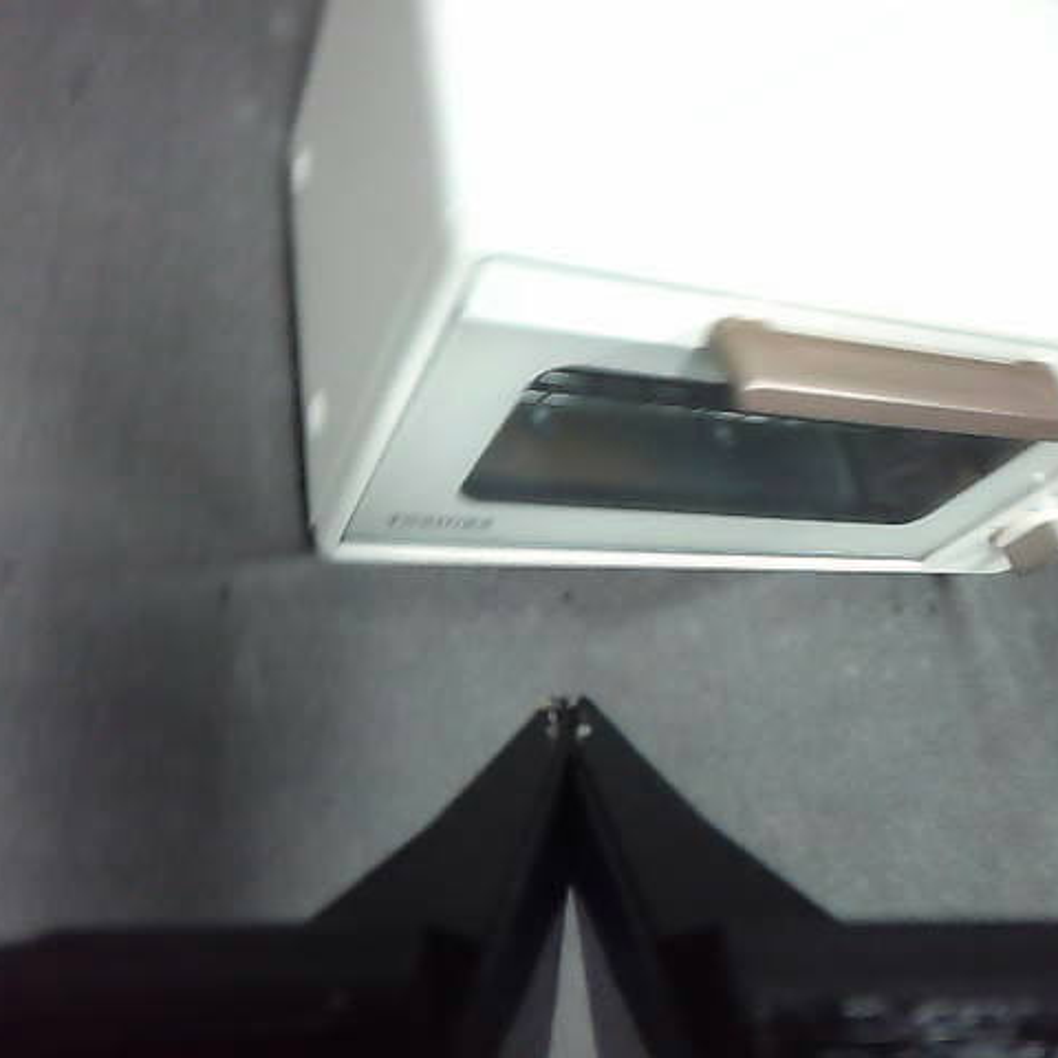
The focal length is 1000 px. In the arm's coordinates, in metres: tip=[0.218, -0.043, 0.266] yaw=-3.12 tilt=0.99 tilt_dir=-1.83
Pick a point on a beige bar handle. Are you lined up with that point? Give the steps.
Beige bar handle: pixel (799, 375)
Going straight down, the gripper lands at: (266, 1032)
Offset right in the picture ≈ 0.095 m
Offset up in the picture ≈ 0.147 m
Picture right, in the arm's axes = (cos(yaw), sin(yaw)) = (cos(-3.12), sin(-3.12)) = (-1.000, -0.022)
Picture up, in the arm's axes = (-sin(yaw), cos(yaw)) = (0.022, -1.000)
Move = offset right × picture right + offset up × picture up = 0.095 × (-1.000, -0.022) + 0.147 × (0.022, -1.000) = (-0.092, -0.149) m
New position = tip + move = (0.218, -0.043) + (-0.092, -0.149) = (0.126, -0.192) m
Distance to move = √((-0.092)² + (-0.149)²) = 0.175 m
Lined up (within 0.02 m)? 0.175 ≥ 0.02, so no
